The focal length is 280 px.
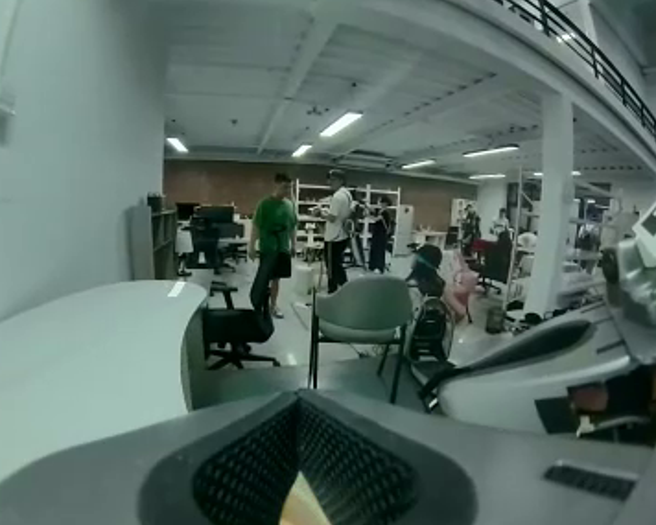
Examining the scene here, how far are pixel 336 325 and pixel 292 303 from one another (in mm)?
2527

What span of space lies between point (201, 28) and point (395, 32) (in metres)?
1.57

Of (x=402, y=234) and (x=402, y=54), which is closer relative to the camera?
(x=402, y=54)

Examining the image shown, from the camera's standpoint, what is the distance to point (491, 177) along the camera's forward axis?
16.278 feet

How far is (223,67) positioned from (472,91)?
2.84m

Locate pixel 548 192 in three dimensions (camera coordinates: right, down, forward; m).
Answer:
(2.233, -0.681, 2.440)

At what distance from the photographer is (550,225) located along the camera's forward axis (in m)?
2.46

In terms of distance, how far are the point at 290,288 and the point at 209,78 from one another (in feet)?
10.49

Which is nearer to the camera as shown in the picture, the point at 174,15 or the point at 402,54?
the point at 174,15

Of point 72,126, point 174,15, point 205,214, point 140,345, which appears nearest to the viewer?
point 140,345

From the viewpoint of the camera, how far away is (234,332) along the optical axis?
1.82 metres

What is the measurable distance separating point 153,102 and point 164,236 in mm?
1044

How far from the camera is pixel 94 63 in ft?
2.56

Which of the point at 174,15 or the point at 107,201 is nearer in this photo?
the point at 107,201

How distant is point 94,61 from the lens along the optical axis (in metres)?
0.78

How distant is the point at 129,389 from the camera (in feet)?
1.19

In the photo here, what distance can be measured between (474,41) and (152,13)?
7.589ft

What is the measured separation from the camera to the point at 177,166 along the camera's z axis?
426.8 cm

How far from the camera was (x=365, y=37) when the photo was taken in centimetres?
209.0

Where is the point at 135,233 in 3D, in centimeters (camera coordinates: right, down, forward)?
(-110.6, -16.8, 138.4)

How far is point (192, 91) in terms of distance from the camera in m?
2.93

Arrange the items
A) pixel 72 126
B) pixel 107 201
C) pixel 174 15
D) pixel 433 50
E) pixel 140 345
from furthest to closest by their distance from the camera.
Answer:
pixel 433 50
pixel 174 15
pixel 107 201
pixel 72 126
pixel 140 345

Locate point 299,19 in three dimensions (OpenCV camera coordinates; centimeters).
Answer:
(-17.6, -194.3, 178.9)
